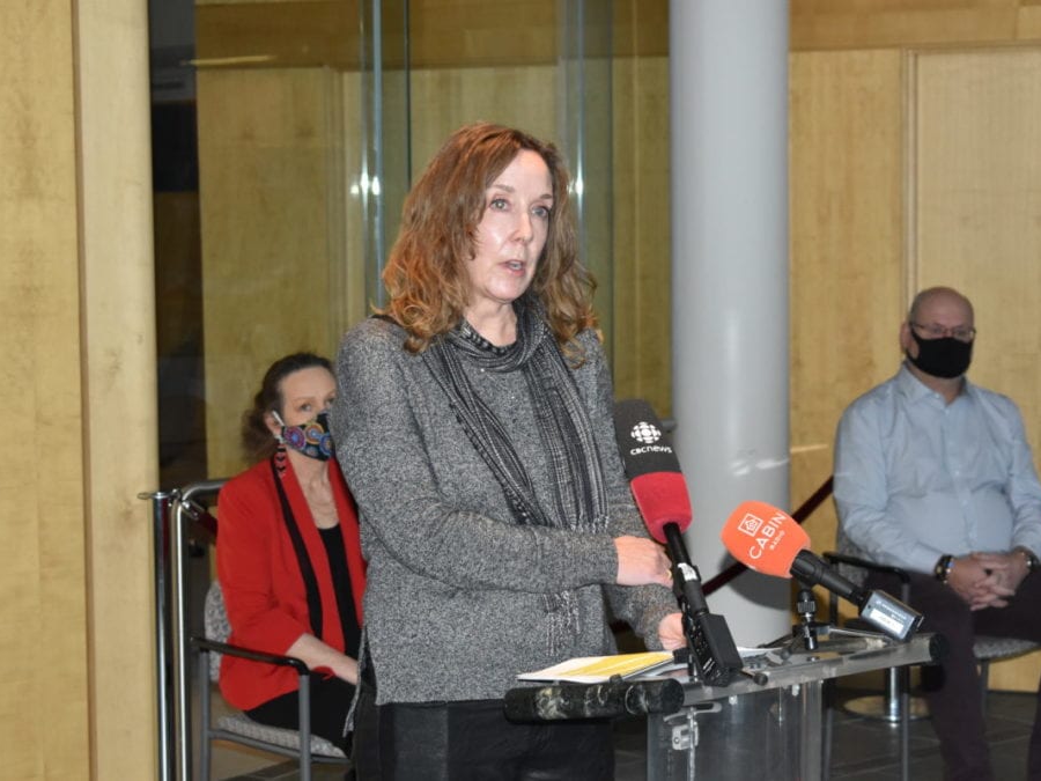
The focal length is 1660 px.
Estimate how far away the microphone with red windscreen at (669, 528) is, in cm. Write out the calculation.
Endpoints: (629, 398), (724, 685)
Physical size ≈ 39.4 cm
Size in pixels = √((724 - 629)² + (685 - 398)²) = 302 px
Depth = focal length × physical size / size in pixels = 1660 × 39.4 / 302 = 216.6 cm
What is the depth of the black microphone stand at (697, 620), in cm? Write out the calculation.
Endpoints: (664, 525), (728, 684)
Physical size ≈ 19.6 cm
Size in pixels = √((728 - 664)² + (684 - 525)²) = 171 px
Depth = focal length × physical size / size in pixels = 1660 × 19.6 / 171 = 190.3 cm
